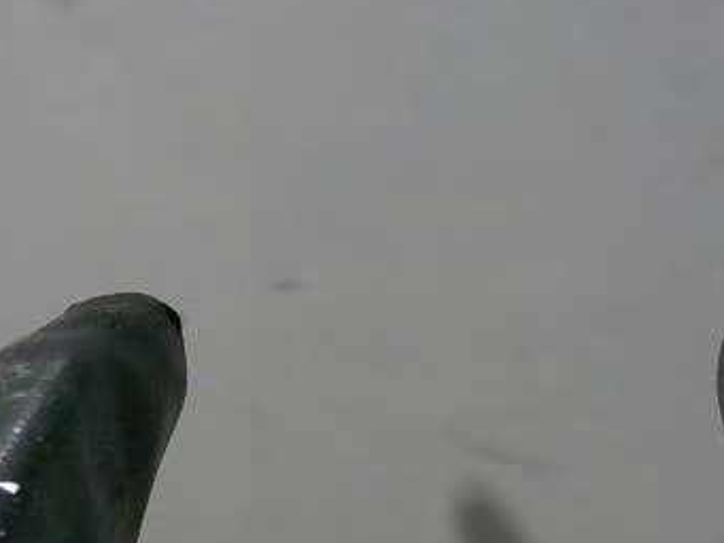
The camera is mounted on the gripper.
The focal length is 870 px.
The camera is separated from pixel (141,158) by 23 centimeters.
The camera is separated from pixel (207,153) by 22 centimeters.
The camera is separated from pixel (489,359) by 23 centimeters.
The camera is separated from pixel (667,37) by 17 centimeters.
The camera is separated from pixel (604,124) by 18 centimeters.
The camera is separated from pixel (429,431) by 25 centimeters.
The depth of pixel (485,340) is 22 centimeters.
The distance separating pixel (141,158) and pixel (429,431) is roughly 11 centimeters.
